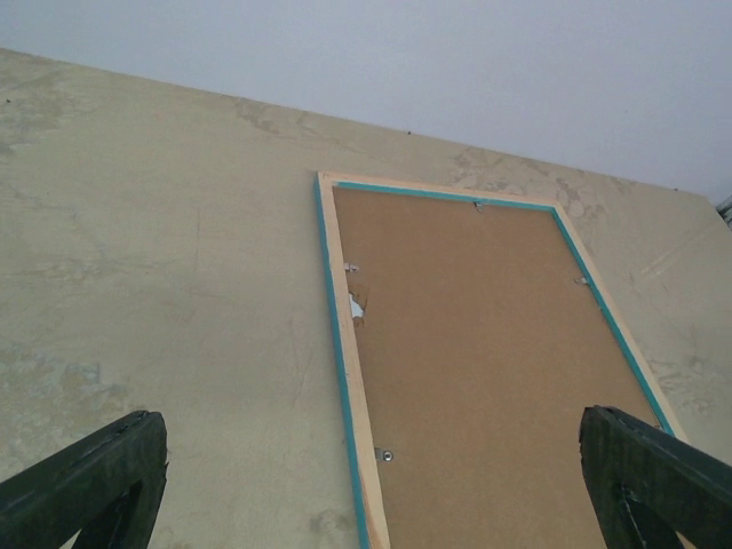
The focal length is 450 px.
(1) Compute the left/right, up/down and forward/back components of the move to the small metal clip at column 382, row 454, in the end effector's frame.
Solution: right: 0.8 cm, down: 19.8 cm, forward: 17.7 cm
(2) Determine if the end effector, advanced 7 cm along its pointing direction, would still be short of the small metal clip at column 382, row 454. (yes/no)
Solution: yes
